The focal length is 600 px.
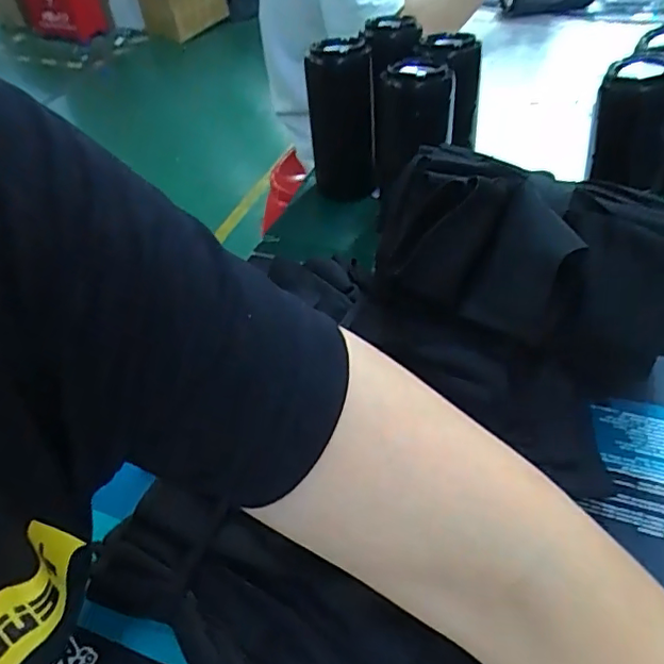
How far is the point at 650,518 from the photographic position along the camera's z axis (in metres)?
0.360

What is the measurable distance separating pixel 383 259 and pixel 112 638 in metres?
0.267

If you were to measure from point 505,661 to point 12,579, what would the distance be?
180mm

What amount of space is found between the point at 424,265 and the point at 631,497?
19.3 cm

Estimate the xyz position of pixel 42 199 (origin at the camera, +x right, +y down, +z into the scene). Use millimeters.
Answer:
(-77, -35, 157)

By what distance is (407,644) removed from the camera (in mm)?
268

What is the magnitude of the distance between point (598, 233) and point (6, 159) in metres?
0.282

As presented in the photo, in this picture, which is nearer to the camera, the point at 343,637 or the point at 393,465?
the point at 393,465

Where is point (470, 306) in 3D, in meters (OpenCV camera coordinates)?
(0.081, -0.015, 0.346)

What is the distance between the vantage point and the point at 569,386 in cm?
36.5

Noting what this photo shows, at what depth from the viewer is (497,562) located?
0.669ft

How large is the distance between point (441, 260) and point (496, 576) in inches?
7.44

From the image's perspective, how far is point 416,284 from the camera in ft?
1.159

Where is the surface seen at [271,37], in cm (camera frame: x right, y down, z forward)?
(-10.1, -49.5, 98.7)

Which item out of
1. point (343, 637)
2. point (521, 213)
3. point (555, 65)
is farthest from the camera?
point (555, 65)

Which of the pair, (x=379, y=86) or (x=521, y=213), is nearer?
(x=521, y=213)

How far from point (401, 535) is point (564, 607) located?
58mm

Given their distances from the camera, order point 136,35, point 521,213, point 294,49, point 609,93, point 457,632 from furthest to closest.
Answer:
point 136,35 > point 294,49 > point 609,93 > point 521,213 > point 457,632

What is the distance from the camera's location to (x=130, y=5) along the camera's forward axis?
2101 millimetres

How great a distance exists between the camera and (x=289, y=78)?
0.927 metres

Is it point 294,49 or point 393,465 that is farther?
point 294,49

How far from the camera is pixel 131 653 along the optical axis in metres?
0.329

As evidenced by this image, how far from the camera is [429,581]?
21.6 cm
